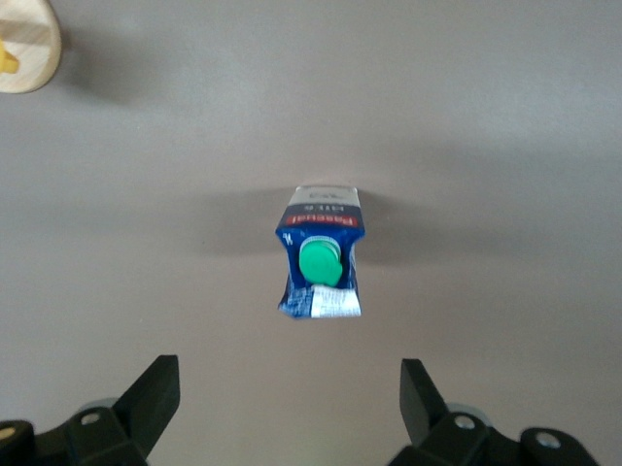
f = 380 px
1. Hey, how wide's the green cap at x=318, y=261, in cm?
Just about 3.1 cm.
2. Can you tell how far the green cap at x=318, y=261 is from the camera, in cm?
The camera is 28.3 cm from the green cap at x=318, y=261.
